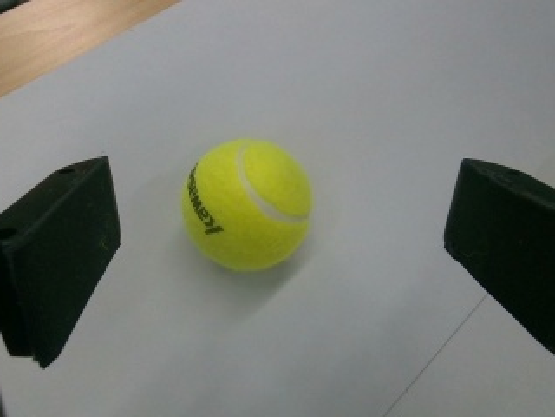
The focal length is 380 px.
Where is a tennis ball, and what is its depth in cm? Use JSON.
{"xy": [247, 191], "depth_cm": 16.5}
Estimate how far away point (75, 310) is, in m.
0.078
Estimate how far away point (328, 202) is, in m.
0.234
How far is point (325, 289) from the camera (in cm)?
21.2
